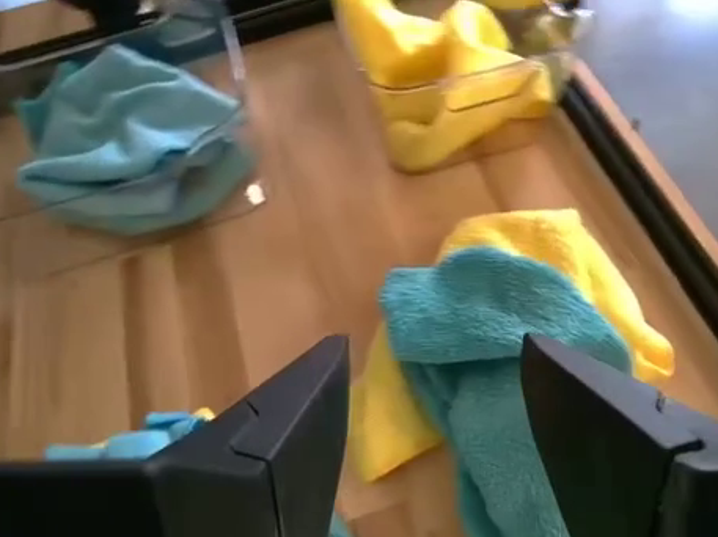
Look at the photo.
Find the true width of the teal towel located at 139,164. Answer: ~19 cm
Report the depth value at the teal towel located at 139,164. Answer: ~38 cm
Tell me how far into the scene the bright yellow microfiber towel located at 544,234 sits, measured from the camera. Answer: ~37 cm
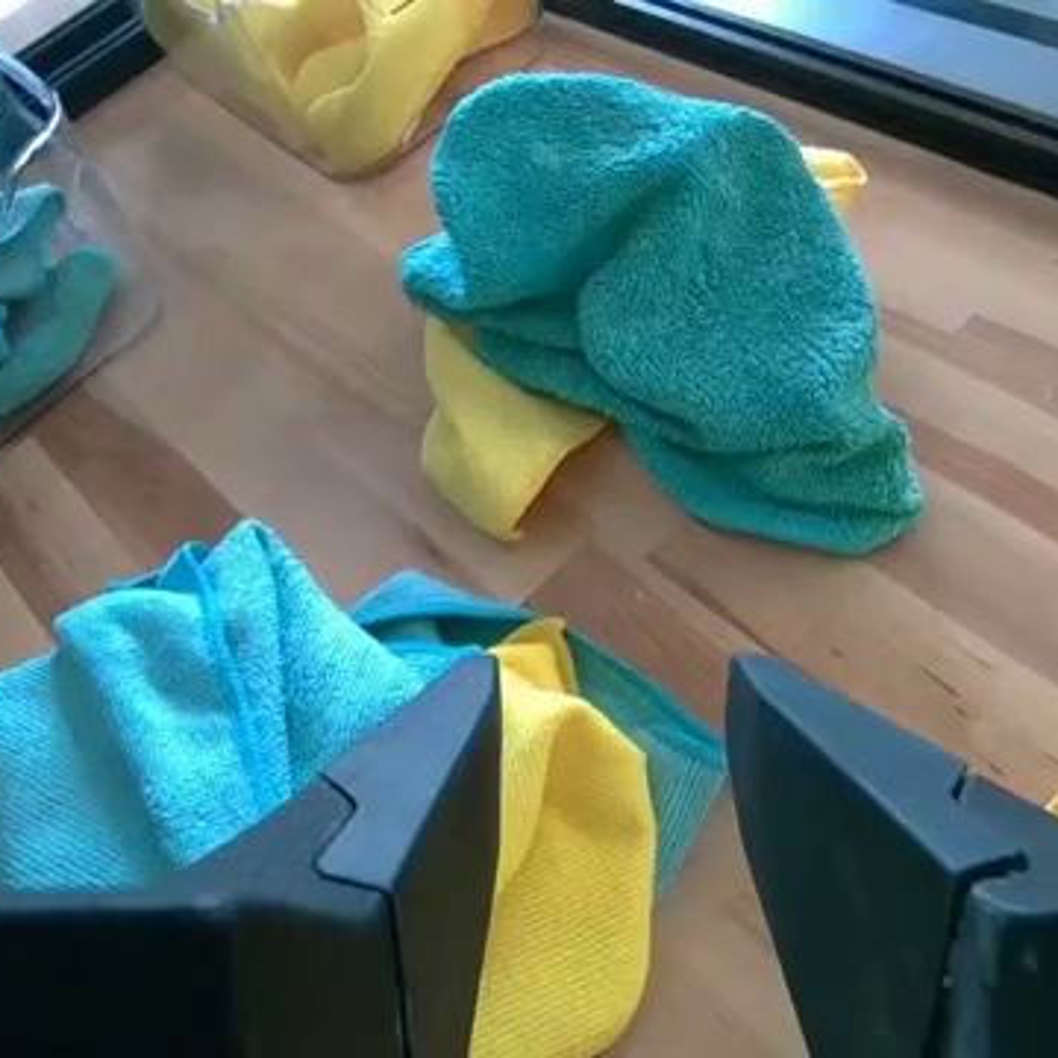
Report the depth value at the teal towel located at 642,260. Answer: ~33 cm
